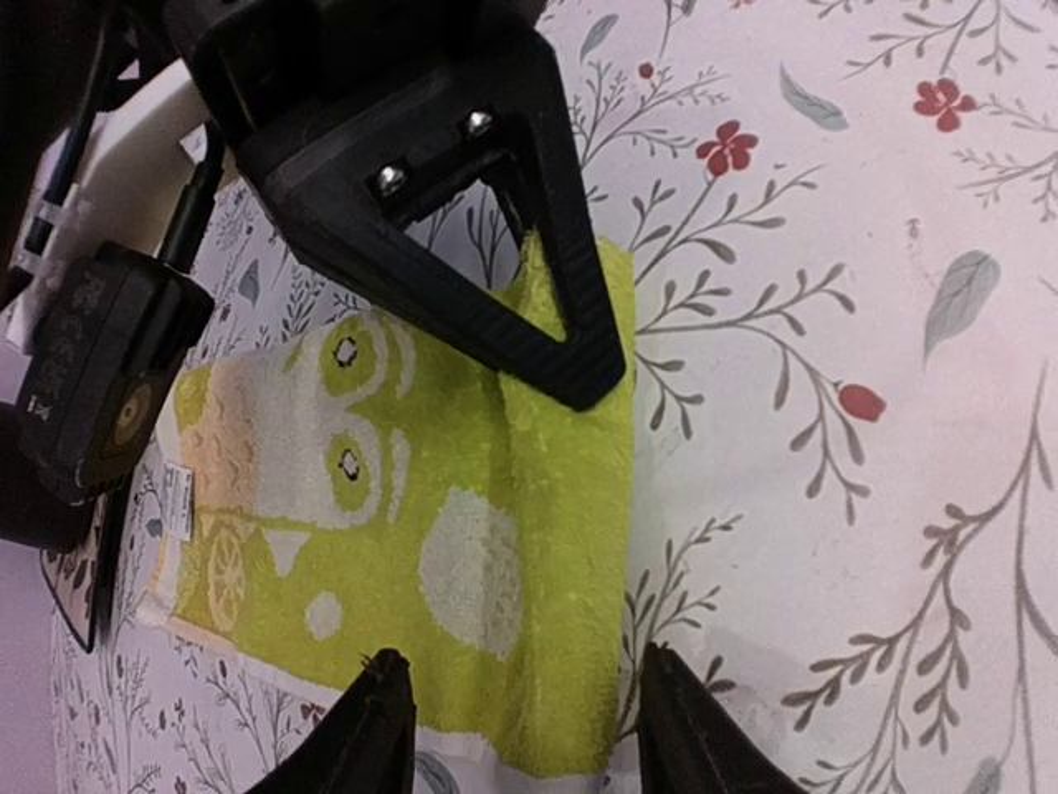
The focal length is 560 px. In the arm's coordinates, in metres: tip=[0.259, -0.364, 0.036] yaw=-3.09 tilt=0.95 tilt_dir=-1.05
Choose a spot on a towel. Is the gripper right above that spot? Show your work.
Towel: at (399, 497)
Going straight down, the gripper lands at: (526, 674)
Gap right in the picture ≈ -0.051 m
Gap up in the picture ≈ 0.040 m
Picture right, in the arm's axes = (cos(yaw), sin(yaw)) = (cos(-3.09), sin(-3.09)) = (-0.999, -0.052)
Picture up, in the arm's axes = (-sin(yaw), cos(yaw)) = (0.052, -0.999)
Move = gap right * picture right + gap up * picture up = -0.051 * (-0.999, -0.052) + 0.040 * (0.052, -0.999) = (0.053, -0.037) m
Target = tip + move = (0.259, -0.364) + (0.053, -0.037) = (0.312, -0.401) m
Length of the move = sqrt(0.053^2 + (-0.037)^2) = 0.065 m
Lined up (within 0.02 m)? 0.065 >= 0.02, so no
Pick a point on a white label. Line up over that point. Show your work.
White label: at (177, 487)
Going straight down, the gripper lands at: (526, 674)
Gap right in the picture ≈ -0.190 m
Gap up in the picture ≈ 0.051 m
Picture right, in the arm's axes = (cos(yaw), sin(yaw)) = (cos(-3.09), sin(-3.09)) = (-0.999, -0.052)
Picture up, in the arm's axes = (-sin(yaw), cos(yaw)) = (0.052, -0.999)
Move = gap right * picture right + gap up * picture up = -0.190 * (-0.999, -0.052) + 0.051 * (0.052, -0.999) = (0.192, -0.041) m
Target = tip + move = (0.259, -0.364) + (0.192, -0.041) = (0.451, -0.405) m
Length of the move = sqrt(0.192^2 + (-0.041)^2) = 0.196 m
Lined up already (within 0.02 m)? 0.196 >= 0.02, so no
